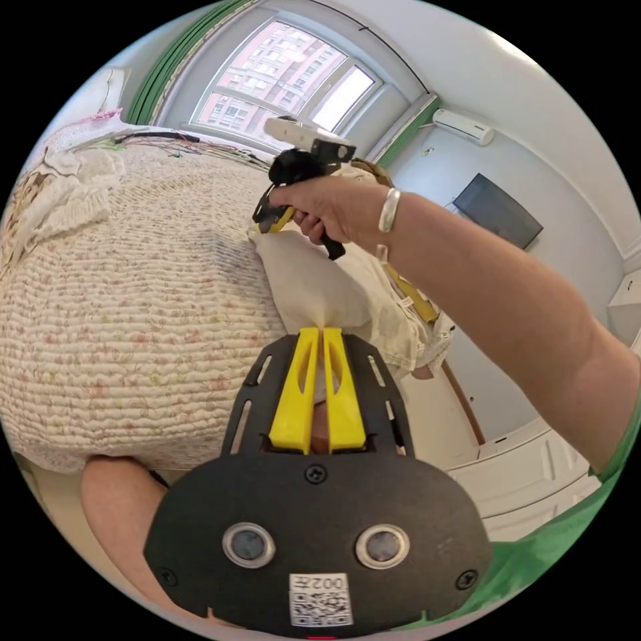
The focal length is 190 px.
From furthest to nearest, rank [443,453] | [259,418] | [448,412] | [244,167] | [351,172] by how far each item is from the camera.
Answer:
1. [448,412]
2. [443,453]
3. [351,172]
4. [244,167]
5. [259,418]

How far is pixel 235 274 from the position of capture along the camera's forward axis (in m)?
0.231

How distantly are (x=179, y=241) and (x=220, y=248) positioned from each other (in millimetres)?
64

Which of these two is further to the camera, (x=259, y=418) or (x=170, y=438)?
(x=170, y=438)

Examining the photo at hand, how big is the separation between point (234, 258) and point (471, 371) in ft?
8.464

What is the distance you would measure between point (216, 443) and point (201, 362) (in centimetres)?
9.8

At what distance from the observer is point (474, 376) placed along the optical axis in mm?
1817

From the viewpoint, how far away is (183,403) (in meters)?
0.134

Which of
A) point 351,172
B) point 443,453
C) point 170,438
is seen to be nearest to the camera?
point 170,438

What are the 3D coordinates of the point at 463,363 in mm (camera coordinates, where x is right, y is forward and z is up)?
(1721, 1936, -437)

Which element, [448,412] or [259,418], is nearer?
[259,418]

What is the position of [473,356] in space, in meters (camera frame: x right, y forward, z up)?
(1.783, 1.813, -0.333)

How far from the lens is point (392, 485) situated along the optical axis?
0.135 ft

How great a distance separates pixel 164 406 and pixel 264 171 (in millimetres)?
1000

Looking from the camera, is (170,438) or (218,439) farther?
(218,439)

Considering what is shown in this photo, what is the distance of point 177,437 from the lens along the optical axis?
129 millimetres

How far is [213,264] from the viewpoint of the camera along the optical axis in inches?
8.54

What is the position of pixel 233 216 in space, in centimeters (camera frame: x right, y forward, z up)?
(-18.3, 32.2, 22.7)

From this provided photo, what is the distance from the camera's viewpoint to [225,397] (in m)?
0.160

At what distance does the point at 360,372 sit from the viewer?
8.8 centimetres

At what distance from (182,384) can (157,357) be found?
0.110 feet

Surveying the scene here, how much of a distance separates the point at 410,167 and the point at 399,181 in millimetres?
273

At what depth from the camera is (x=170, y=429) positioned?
0.123 m
